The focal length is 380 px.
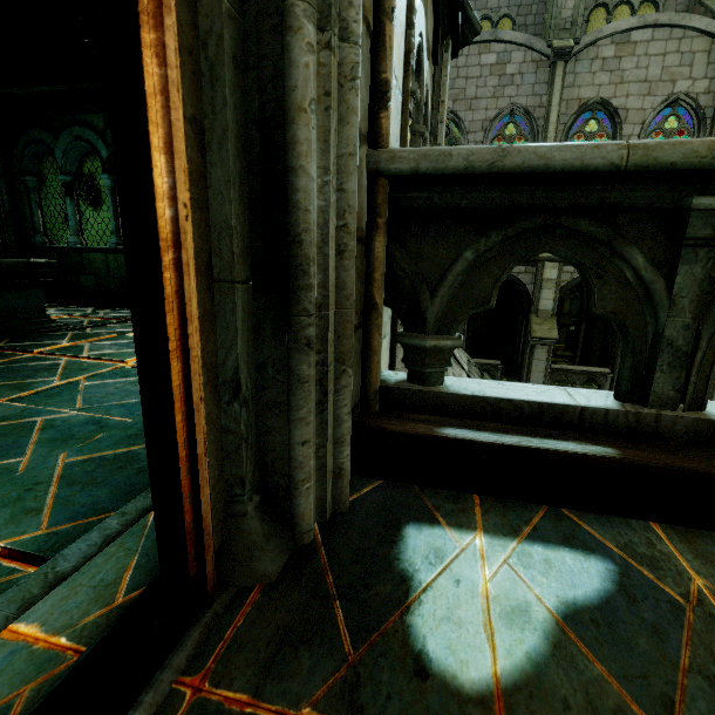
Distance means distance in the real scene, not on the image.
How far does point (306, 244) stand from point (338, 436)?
64cm

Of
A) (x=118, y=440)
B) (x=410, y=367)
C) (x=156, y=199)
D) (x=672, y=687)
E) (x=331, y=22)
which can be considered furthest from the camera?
(x=118, y=440)

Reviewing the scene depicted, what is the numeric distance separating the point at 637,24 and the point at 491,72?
5.24 metres

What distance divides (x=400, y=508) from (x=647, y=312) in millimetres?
1203

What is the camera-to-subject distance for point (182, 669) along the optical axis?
2.67 ft

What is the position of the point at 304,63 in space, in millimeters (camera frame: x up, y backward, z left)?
(685, -873, 124)

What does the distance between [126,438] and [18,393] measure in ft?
4.79

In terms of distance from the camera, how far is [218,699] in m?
0.76

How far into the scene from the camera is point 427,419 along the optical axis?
5.25ft

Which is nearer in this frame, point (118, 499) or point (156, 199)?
point (156, 199)

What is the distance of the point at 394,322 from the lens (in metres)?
2.06

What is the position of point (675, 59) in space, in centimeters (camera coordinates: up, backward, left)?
(1128, -1386, -1203)

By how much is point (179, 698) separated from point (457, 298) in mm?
1471

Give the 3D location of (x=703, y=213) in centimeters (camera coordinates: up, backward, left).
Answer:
(49, -126, -119)

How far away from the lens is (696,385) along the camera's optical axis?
142 centimetres

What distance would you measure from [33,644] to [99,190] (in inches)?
2073

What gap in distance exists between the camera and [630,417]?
4.73 ft

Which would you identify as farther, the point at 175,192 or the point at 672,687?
the point at 672,687

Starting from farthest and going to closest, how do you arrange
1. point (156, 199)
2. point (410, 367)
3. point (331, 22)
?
point (410, 367) → point (331, 22) → point (156, 199)

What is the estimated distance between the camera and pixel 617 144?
1.21 m

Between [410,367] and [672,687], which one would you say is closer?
[672,687]

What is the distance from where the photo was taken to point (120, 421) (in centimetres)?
241

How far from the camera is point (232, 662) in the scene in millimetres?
830
